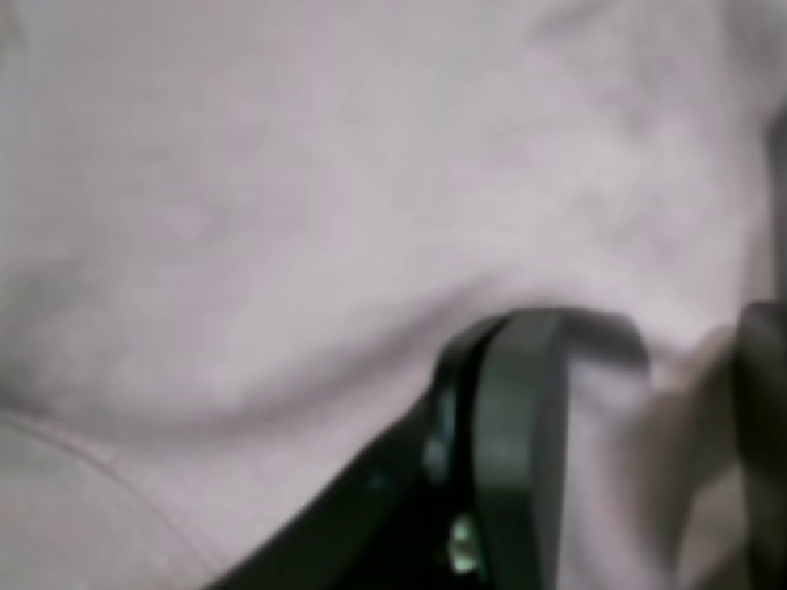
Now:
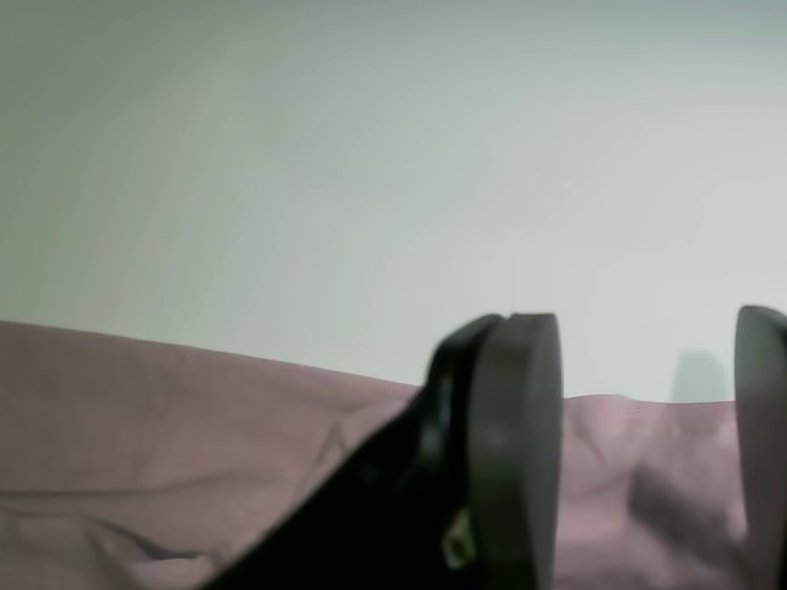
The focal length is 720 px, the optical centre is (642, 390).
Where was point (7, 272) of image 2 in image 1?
out of view
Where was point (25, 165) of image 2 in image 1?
out of view
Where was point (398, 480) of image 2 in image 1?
on the gripper
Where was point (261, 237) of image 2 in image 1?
out of view
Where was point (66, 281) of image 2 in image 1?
out of view
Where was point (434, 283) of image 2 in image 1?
out of view
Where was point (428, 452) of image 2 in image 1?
on the gripper
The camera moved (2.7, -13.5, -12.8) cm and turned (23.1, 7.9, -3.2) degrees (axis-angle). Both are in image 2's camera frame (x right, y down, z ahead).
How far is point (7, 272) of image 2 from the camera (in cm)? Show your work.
In image 1: out of view, so can't triangulate
Depth by eye ≈ 31.3 cm
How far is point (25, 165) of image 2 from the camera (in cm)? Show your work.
In image 1: out of view, so can't triangulate
Depth by eye ≈ 32.7 cm
